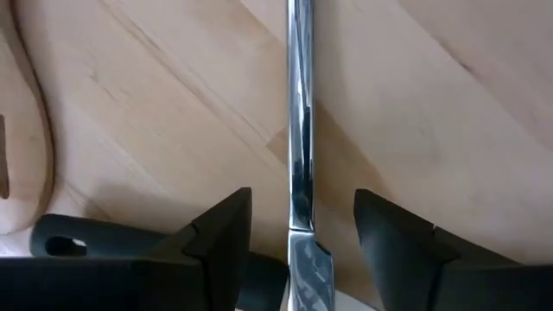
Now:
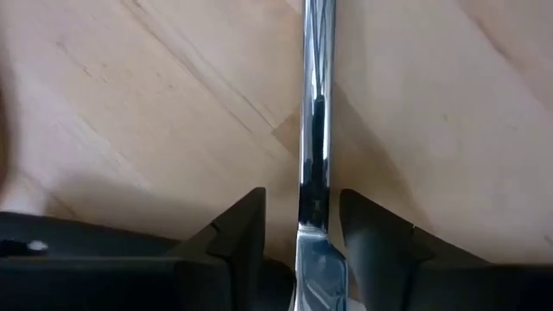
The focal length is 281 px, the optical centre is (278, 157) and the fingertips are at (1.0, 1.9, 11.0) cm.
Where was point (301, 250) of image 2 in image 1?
[292, 247]
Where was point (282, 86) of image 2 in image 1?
[273, 106]
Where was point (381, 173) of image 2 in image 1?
[365, 179]
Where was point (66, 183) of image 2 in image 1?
[100, 190]
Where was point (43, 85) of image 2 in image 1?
[82, 111]
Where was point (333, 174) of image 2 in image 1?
[322, 182]
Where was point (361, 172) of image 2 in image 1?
[346, 179]
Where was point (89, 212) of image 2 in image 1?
[120, 215]
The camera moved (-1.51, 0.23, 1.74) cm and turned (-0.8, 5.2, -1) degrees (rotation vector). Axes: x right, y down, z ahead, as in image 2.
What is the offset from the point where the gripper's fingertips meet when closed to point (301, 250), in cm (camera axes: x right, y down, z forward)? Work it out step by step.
Same point in image 1: (292, 247)
Lens distortion: small
Without the rotation = (292, 247) rotated by (0.8, -5.2, 1) degrees = (265, 243)
Disparity in x = 265 - 301 = -36 px
Pixels from centre = 265 - 278 = -13 px
Depth = (focal length * move right - pixels from centre * move ahead) / disparity = (281 * (-1.51) - (-13) * 1.74) / (-36) = (-424.31 - (-22.62)) / (-36) = -401.69 / (-36) = 11.2 cm
Right of the camera = (x - centre x) * depth / focal length = (301 - 278) * 11.2 / 281 = 0.9 cm
Down from the camera = (y - centre y) * depth / focal length = (250 - 157) * 11.2 / 281 = 3.7 cm
Offset = (right, down, depth) - fingertips = (0.9, 3.7, 11.2) - (1.0, 1.9, 11.0) = (-0.1, 1.8, 0.2) cm
Would the fingertips close on that exact spot? maybe
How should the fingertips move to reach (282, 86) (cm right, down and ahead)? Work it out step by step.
Same point in image 1: (273, 106)
Lens distortion: small
Without the rotation = (273, 106) rotated by (0.8, -5.2, 1) degrees = (248, 101)
Disparity in x = 248 - 282 = -34 px
Pixels from centre = 248 - 278 = -30 px
Depth = (focal length * move right - pixels from centre * move ahead) / disparity = (281 * (-1.51) - (-30) * 1.74) / (-34) = (-424.31 - (-52.2)) / (-34) = -372.11 / (-34) = 10.9 cm
Right of the camera = (x - centre x) * depth / focal length = (282 - 278) * 10.9 / 281 = 0.2 cm
Down from the camera = (y - centre y) * depth / focal length = (86 - 157) * 10.9 / 281 = -2.8 cm
Offset = (right, down, depth) - fingertips = (0.2, -2.8, 10.9) - (1.0, 1.9, 11.0) = (-0.8, -4.7, -0.1) cm
Would the fingertips close on that exact spot? no
